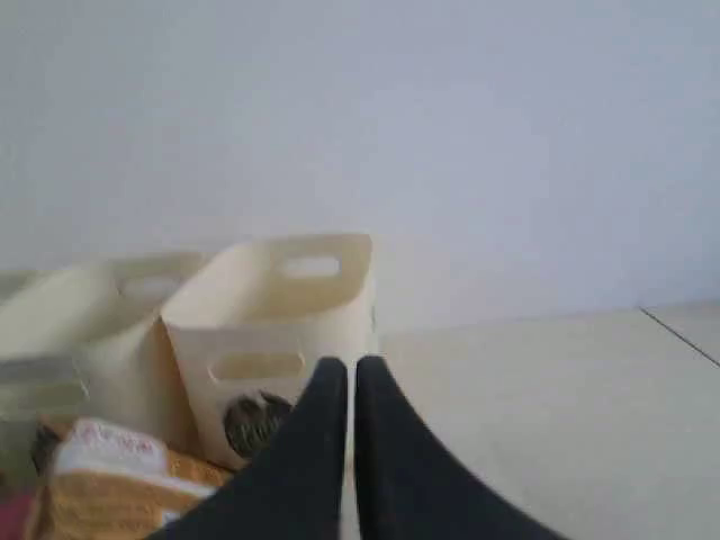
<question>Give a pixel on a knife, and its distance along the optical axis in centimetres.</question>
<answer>not in the image</answer>
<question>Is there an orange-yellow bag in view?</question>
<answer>yes</answer>
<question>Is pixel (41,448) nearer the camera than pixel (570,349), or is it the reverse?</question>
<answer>pixel (41,448)</answer>
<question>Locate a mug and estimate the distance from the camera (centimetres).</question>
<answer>no mug visible</answer>
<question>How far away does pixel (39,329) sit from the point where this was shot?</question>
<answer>59.4 centimetres</answer>
